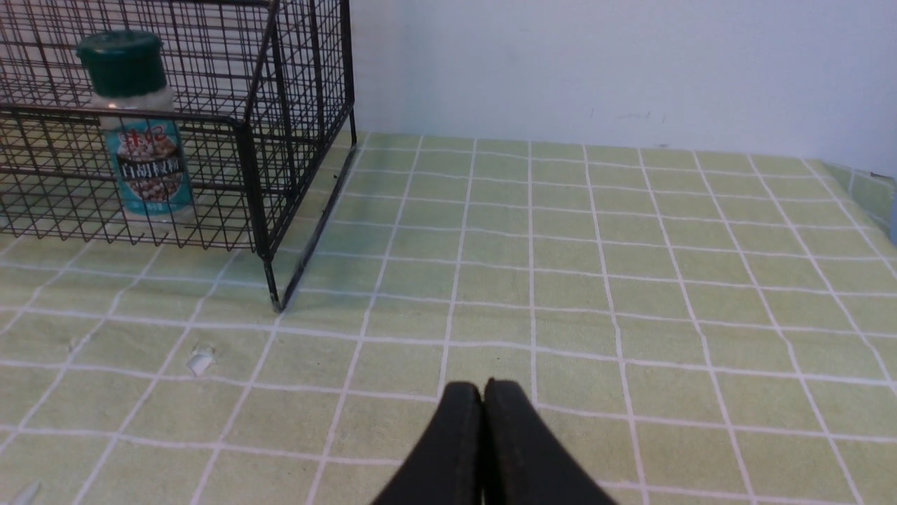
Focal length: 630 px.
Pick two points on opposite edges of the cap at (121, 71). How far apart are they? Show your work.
True size ≈ 3.6 cm
Edge pixels: (117, 30), (124, 97)
Size in pixels = sqrt((124 - 117)^2 + (97 - 30)^2) = 67 px
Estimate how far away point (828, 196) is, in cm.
51.5
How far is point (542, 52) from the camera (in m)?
0.528
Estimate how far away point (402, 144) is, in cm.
55.7
